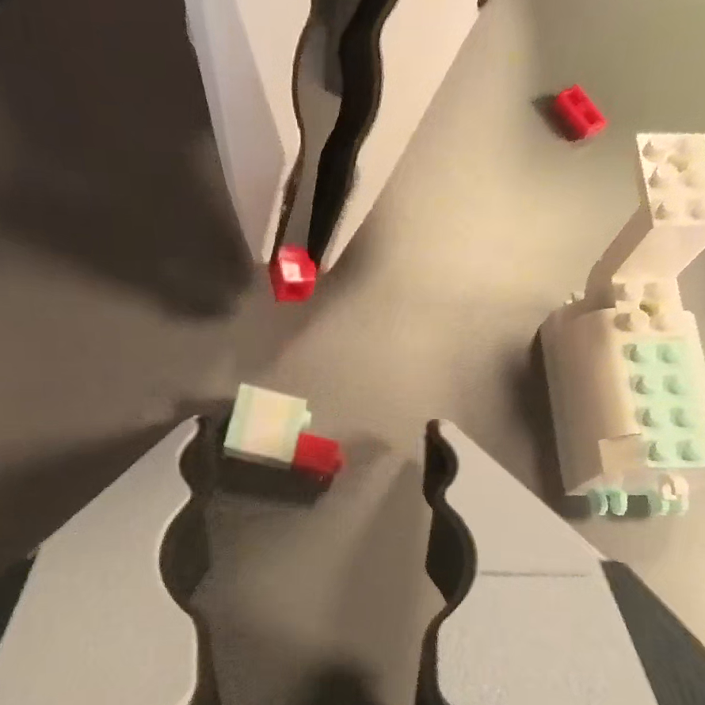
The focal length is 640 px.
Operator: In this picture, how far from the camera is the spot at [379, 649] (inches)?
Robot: 5.3 in or so.
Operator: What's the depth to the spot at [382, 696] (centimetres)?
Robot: Roughly 13.0 cm from the viewpoint.
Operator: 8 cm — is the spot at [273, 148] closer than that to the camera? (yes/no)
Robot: no
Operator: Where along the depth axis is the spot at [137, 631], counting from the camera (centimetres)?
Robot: That's 7.4 cm.
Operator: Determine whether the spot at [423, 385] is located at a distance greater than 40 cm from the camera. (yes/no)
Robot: no
